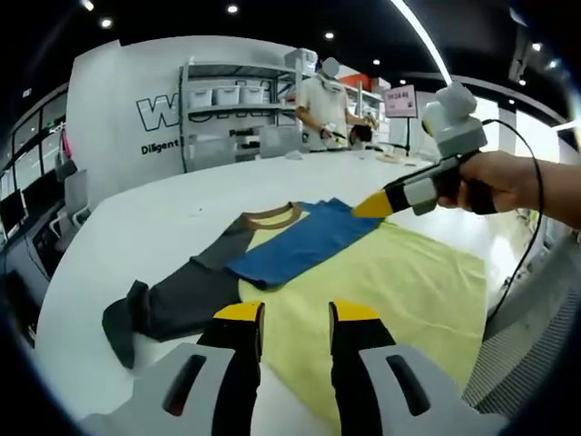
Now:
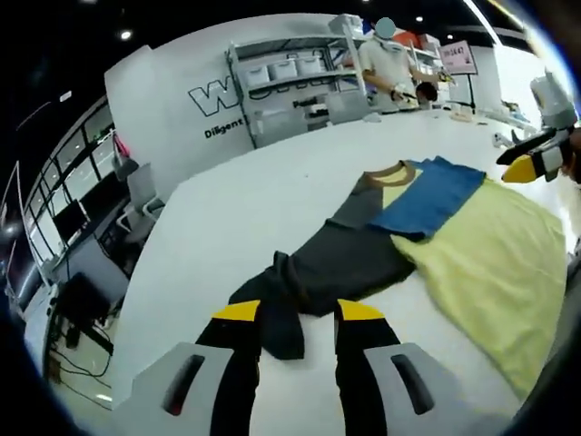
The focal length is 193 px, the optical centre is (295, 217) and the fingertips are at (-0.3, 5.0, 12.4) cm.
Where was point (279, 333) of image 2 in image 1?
[117, 347]
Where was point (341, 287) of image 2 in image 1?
[176, 321]
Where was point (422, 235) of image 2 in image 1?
[265, 284]
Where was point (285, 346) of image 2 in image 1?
[123, 357]
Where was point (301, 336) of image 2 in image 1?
[133, 353]
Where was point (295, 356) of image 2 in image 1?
[128, 366]
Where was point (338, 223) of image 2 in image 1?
[199, 263]
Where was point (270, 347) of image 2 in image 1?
[118, 355]
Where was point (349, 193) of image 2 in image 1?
[222, 232]
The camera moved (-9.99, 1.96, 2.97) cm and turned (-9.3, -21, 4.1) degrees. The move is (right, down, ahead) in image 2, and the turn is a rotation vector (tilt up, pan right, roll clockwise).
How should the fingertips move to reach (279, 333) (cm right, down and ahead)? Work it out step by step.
Match in image 1: (117, 347)
Lens distortion: too large to triangulate
Depth ≈ 14.6 cm
Right of the camera ≈ -1.4 cm
Down from the camera ≈ 10.1 cm
Offset = (right, down, depth) − fingertips = (-1.4, 10.1, 14.6) − (-0.3, 5.0, 12.4) = (-1.1, 5.1, 2.2) cm
Is that point where the fingertips would close? no
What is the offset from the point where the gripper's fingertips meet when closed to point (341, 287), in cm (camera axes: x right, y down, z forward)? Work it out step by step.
Match in image 1: (176, 321)
Lens distortion: too large to triangulate
Depth ≈ 18.4 cm
Right of the camera ≈ 4.8 cm
Down from the camera ≈ 7.1 cm
Offset = (right, down, depth) − fingertips = (4.8, 7.1, 18.4) − (-0.3, 5.0, 12.4) = (5.1, 2.1, 6.0) cm
Is that point where the fingertips would close? no
